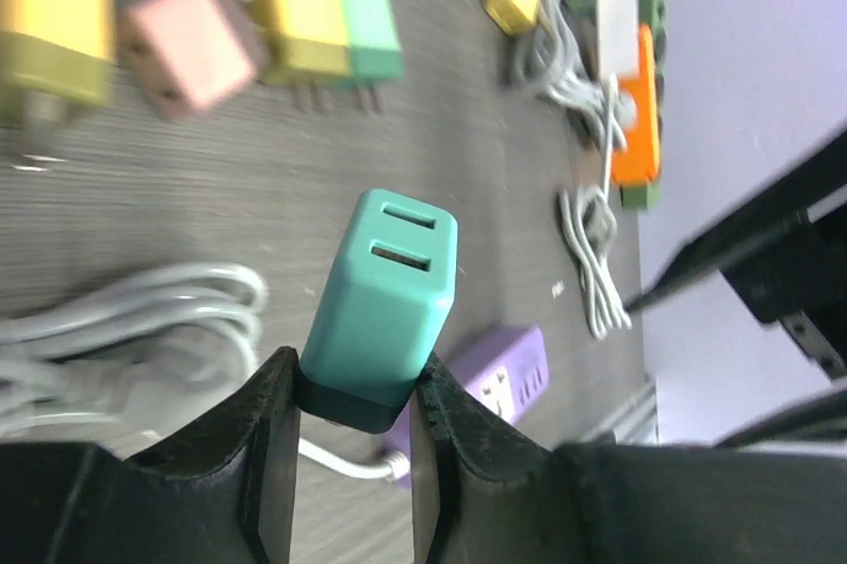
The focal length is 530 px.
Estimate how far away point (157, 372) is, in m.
0.17
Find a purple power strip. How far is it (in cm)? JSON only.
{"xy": [498, 369], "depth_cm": 34.5}
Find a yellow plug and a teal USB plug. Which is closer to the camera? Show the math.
Yellow plug: pixel (42, 39), depth ~ 14.1 cm
Teal USB plug: pixel (386, 301), depth ~ 10.4 cm
Compare the depths: 10.4 < 14.1
Answer: teal USB plug
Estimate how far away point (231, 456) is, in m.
0.07
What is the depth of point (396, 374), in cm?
11.3
